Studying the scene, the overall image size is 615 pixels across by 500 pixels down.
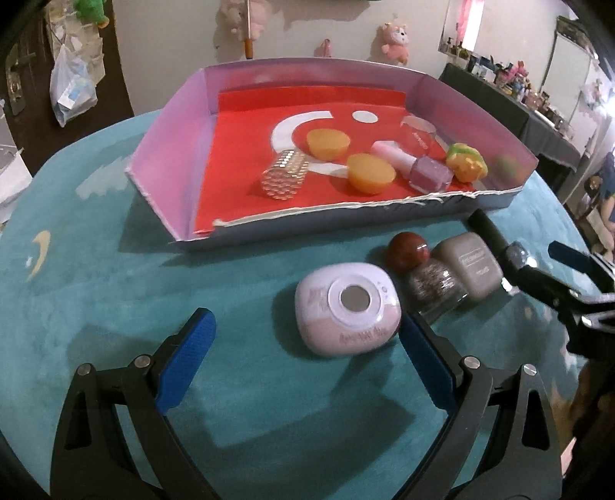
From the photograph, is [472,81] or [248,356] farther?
[472,81]

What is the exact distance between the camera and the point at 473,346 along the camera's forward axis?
0.109 metres

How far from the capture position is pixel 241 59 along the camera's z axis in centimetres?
86.1

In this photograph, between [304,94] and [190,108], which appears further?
[304,94]

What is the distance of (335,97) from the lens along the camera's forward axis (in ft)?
0.854

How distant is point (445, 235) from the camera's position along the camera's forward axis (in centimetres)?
15.6

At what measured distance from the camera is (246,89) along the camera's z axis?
0.237 meters

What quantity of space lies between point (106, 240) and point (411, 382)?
22.8 cm

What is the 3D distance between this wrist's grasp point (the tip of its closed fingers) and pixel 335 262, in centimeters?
3.2

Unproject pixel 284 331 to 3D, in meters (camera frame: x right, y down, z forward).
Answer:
(-0.011, 0.043, 0.115)

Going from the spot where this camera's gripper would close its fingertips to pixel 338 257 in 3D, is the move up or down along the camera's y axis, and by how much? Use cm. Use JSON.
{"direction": "up", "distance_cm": 2.8}

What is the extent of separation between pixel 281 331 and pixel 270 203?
0.085 metres

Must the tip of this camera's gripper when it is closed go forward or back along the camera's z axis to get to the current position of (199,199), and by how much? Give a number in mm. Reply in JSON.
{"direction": "forward", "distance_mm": 28}

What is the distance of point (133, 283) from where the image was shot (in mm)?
122

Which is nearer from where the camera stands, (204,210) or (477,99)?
(204,210)

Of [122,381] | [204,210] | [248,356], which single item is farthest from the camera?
[204,210]

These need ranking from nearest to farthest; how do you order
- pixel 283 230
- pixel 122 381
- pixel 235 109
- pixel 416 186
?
pixel 122 381, pixel 283 230, pixel 416 186, pixel 235 109

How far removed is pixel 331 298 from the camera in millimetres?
102

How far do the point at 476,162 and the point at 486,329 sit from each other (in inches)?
5.81

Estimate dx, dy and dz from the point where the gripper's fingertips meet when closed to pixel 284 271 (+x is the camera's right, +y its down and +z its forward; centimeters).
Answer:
(-1.2, -2.0, 0.4)

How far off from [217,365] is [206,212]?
9.8 centimetres

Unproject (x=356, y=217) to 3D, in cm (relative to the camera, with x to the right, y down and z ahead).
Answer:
(2.9, -1.6, 13.0)

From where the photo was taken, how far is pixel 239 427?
0.085m

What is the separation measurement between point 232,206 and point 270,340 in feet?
0.302

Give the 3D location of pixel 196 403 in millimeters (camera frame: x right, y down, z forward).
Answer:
(-53, 78, 89)

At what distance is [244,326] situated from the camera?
115 mm

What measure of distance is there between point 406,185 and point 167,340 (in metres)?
0.195
